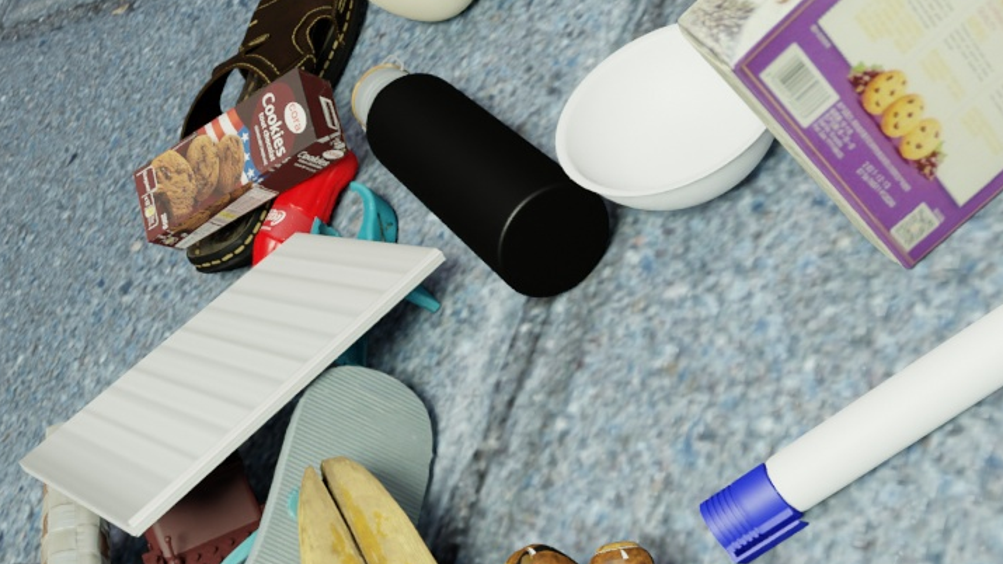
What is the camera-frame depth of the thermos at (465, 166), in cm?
70.5
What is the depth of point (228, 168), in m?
0.781
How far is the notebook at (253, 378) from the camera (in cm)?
67.4
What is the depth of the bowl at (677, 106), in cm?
60.0
